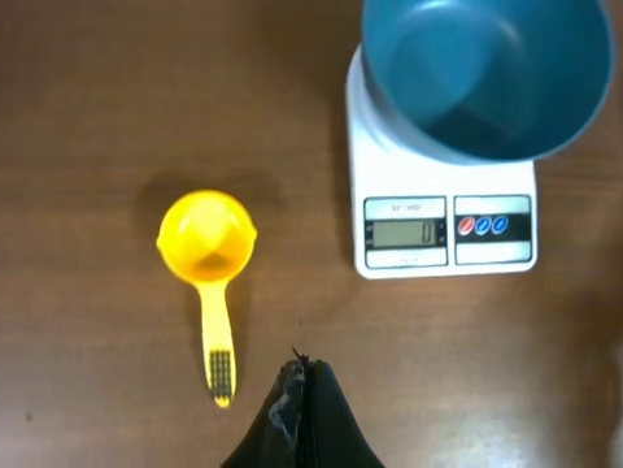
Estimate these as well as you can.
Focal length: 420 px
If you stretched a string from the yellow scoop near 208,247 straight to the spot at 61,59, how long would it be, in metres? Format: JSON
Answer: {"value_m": 0.190}
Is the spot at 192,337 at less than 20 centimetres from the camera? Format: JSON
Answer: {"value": false}
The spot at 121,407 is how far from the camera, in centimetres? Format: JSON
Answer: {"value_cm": 30.6}
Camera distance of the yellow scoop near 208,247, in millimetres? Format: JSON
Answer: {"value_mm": 324}
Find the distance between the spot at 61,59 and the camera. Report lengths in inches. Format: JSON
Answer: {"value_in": 13.0}
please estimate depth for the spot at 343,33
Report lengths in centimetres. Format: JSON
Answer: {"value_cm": 36.5}
